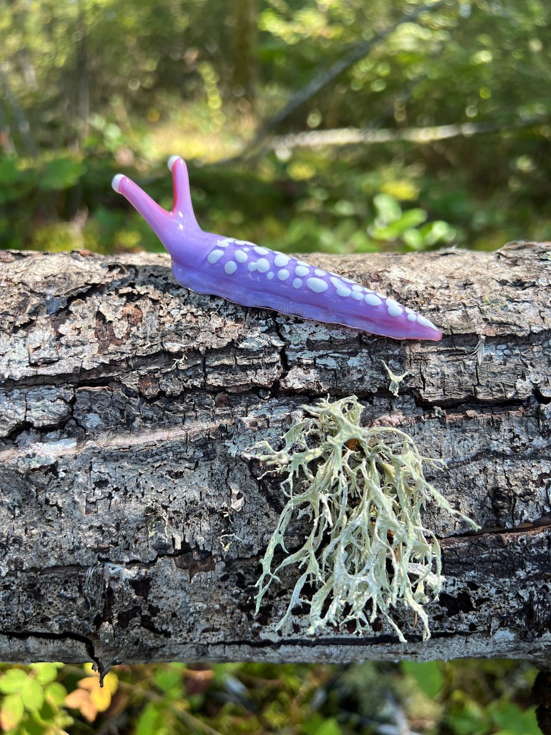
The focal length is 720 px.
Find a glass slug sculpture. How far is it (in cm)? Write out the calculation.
Position in the image: (264, 271)
Opposite edges: (112, 184), (438, 339)
Apparent size = √((438 − 112)² + (339 − 184)²) = 361 px
Physical size ≈ 8.0 cm
Depth = focal length × physical size / apparent size = 720 × 8.0 / 361 = 16.0 cm
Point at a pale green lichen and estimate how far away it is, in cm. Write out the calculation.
Position in the image: (355, 519)
Opposite edges: (333, 403), (370, 628)
Apparent size = √((370 − 333)² + (628 − 403)²) = 228 px
Physical size ≈ 4.3 cm
Depth = focal length × physical size / apparent size = 720 × 4.3 / 228 = 13.6 cm
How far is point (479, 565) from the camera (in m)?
0.138
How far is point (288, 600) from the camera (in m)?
0.139
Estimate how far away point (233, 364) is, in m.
0.151
